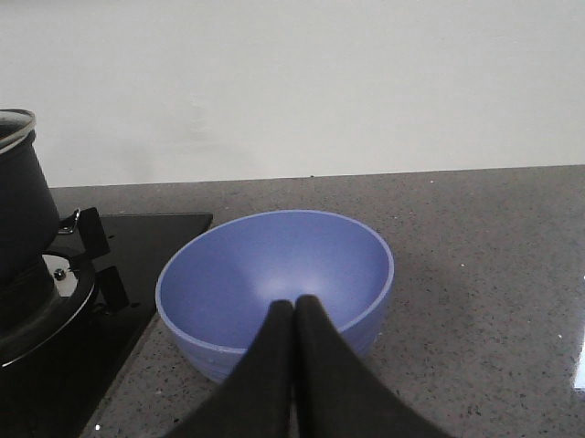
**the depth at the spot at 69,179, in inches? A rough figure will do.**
approx. 25 in

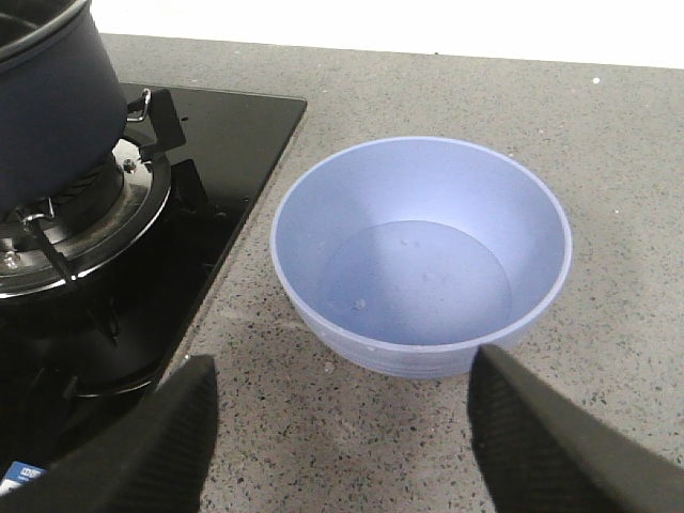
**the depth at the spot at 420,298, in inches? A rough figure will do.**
approx. 12 in

